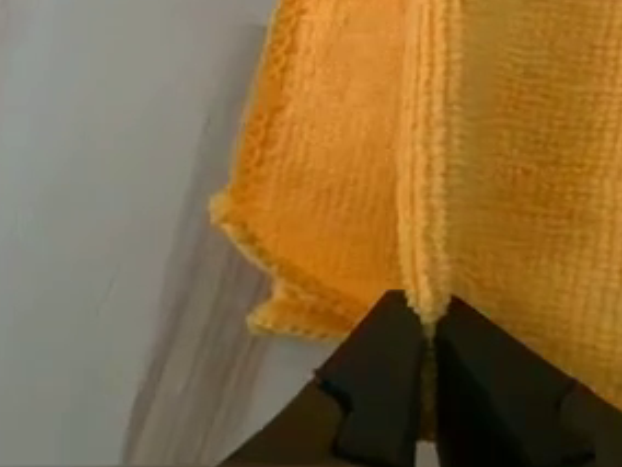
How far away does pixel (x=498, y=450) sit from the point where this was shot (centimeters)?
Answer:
about 6.9 centimetres
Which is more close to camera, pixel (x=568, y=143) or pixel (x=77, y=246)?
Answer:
pixel (x=568, y=143)
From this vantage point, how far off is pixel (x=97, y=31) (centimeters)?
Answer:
about 14.1 centimetres
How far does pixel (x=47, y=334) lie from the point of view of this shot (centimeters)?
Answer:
about 14.6 centimetres
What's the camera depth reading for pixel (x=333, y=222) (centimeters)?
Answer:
about 12.3 centimetres
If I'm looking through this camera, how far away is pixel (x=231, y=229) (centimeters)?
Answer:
about 13.0 centimetres
